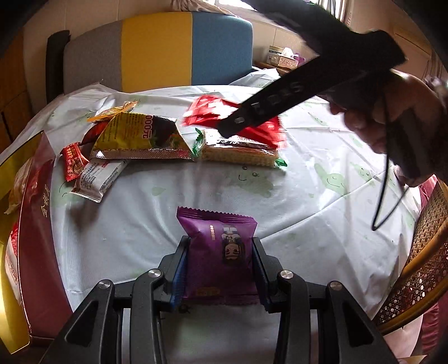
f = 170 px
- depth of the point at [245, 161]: 18.9 cm
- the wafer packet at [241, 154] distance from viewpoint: 18.3 cm
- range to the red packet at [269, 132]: 17.1 cm
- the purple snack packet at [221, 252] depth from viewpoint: 9.6 cm
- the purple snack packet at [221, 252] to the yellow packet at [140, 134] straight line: 14.6 cm
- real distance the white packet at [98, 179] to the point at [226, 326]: 16.1 cm
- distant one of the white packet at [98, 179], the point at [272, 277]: the white packet at [98, 179]
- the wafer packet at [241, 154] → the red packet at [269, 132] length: 3.9 cm
